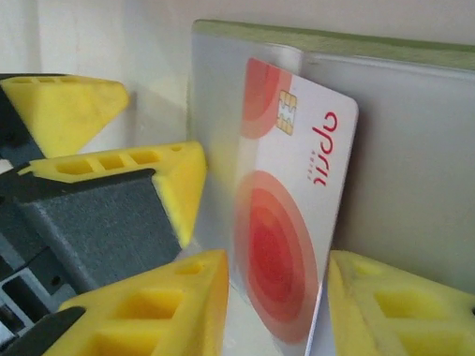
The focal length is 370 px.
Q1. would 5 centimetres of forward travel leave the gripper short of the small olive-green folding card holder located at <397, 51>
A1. No

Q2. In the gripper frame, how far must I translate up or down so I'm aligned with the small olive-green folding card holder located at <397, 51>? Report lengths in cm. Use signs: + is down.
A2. -5.0

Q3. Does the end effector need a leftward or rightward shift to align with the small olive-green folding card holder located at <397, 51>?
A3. right

